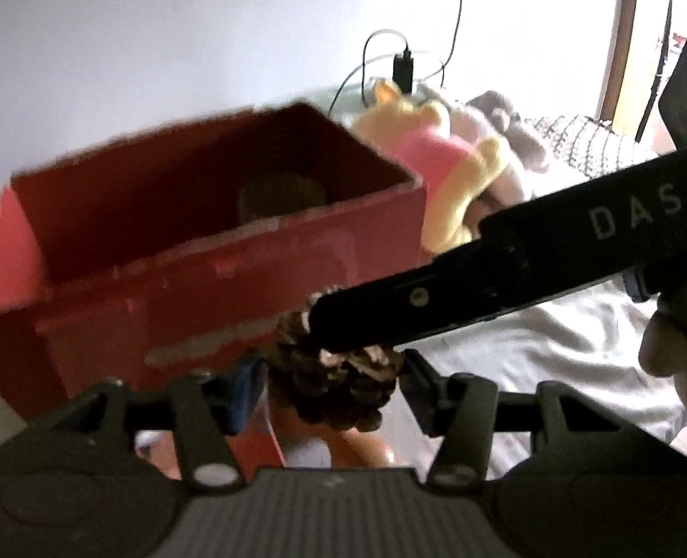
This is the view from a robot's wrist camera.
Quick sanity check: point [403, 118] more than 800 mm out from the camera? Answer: No.
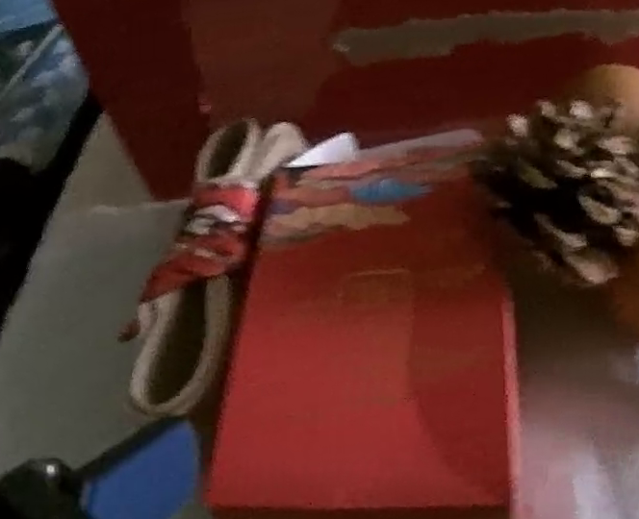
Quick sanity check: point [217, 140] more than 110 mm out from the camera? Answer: Yes.
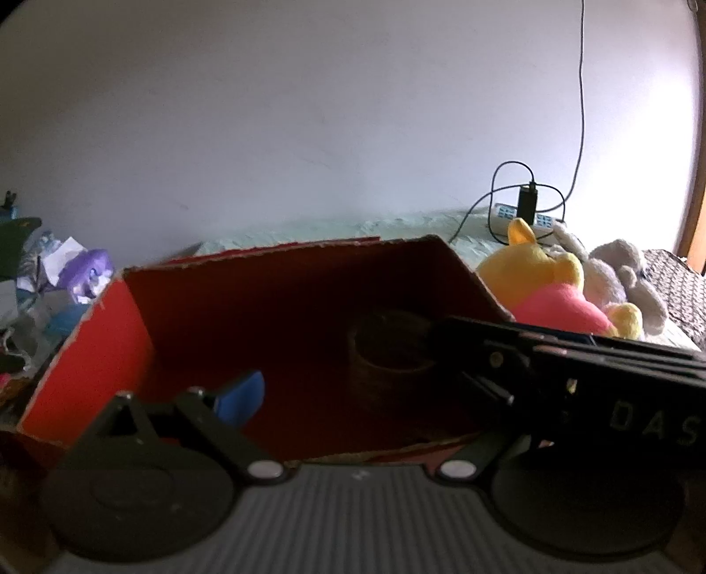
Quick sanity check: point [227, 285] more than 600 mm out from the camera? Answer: No.
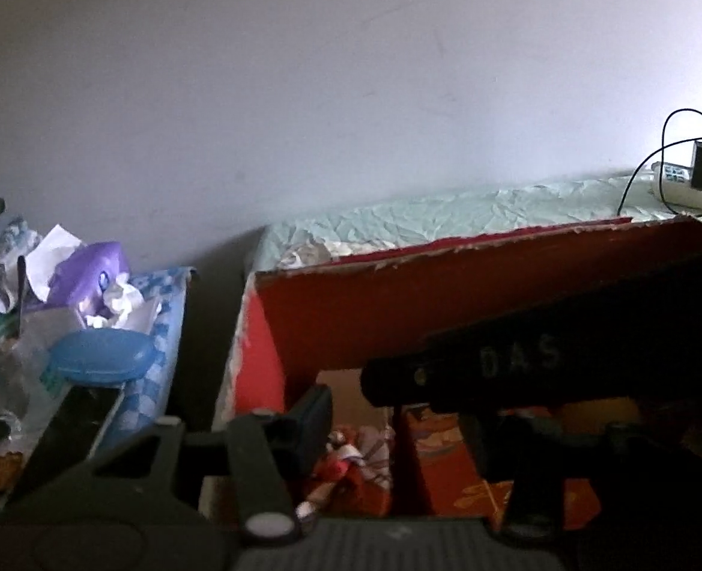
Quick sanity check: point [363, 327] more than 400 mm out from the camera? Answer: No.
